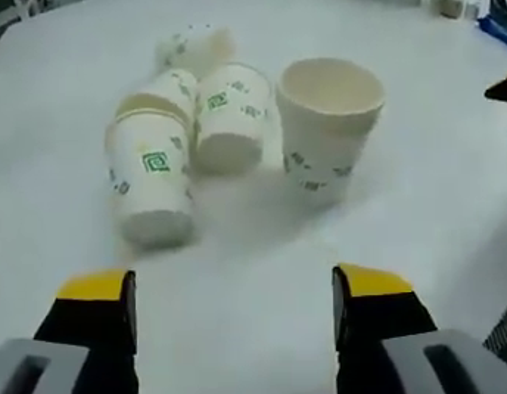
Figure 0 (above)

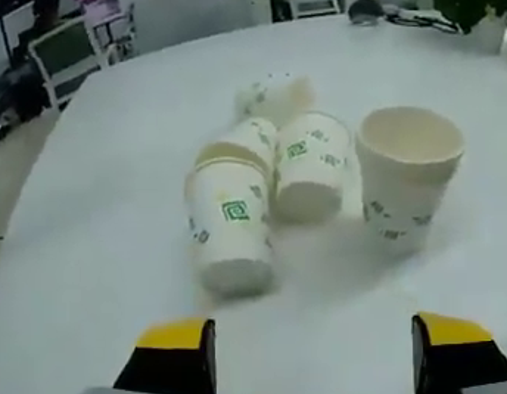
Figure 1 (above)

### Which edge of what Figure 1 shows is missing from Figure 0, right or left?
Left

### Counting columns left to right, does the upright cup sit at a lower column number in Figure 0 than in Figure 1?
Yes

